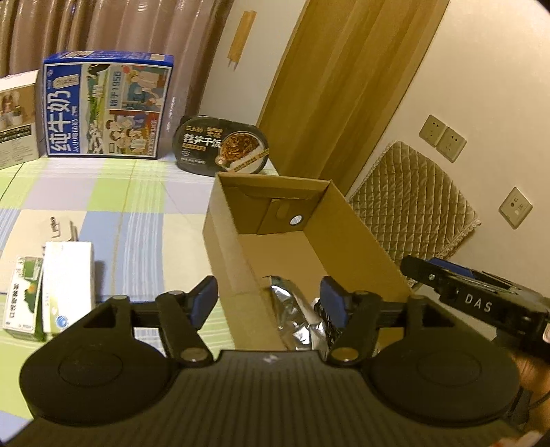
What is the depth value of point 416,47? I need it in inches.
It's roughly 24.8 in from the lens.
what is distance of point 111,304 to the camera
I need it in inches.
3.2 in or so.
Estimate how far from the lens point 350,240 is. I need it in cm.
I'd say 40.9 cm.
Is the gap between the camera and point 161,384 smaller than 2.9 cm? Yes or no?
no
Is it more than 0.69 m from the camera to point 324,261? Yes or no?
no
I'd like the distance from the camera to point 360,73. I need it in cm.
Approximately 66.1 cm.
